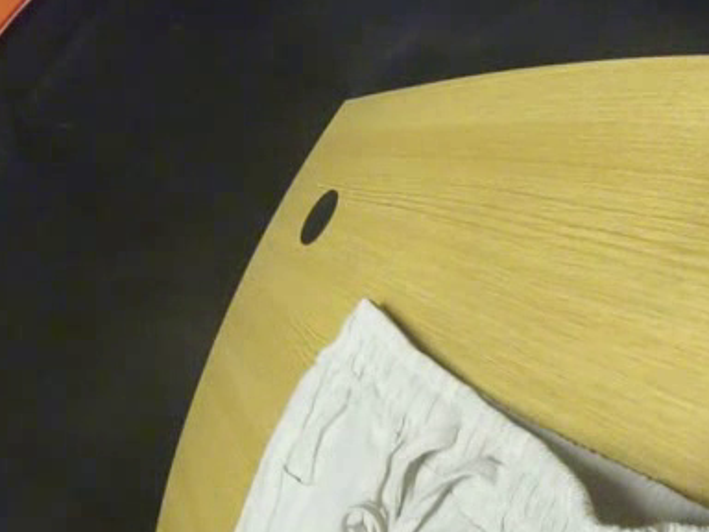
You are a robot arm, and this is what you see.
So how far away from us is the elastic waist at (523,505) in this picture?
Approx. 17.0 centimetres
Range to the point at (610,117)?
Approx. 24.2 centimetres
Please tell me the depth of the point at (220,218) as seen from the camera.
Approx. 57.7 centimetres
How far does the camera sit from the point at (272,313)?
Approx. 47.9 centimetres
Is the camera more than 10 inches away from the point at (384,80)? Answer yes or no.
Yes
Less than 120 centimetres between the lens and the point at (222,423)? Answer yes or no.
Yes
